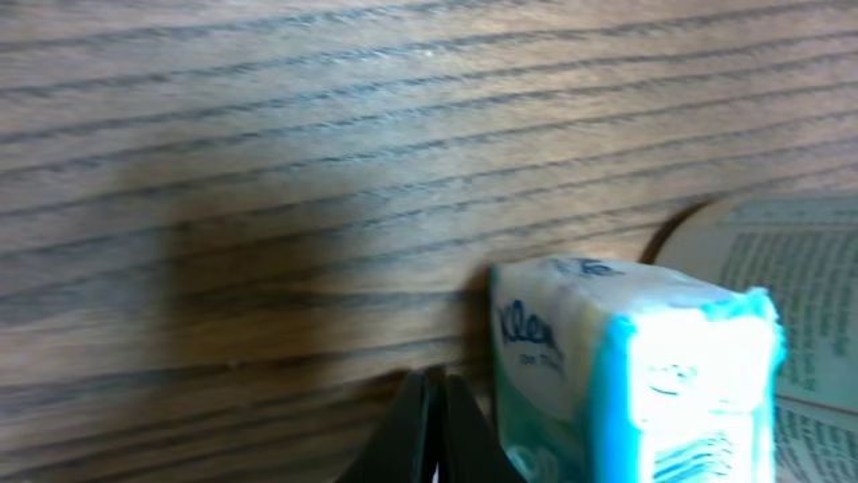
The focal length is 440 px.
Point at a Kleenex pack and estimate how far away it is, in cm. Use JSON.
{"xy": [638, 350], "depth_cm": 5.7}
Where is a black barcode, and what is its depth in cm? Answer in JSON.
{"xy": [692, 463], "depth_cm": 6.3}
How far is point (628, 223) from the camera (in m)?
0.114
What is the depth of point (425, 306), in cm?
9.9
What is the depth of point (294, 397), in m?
0.091
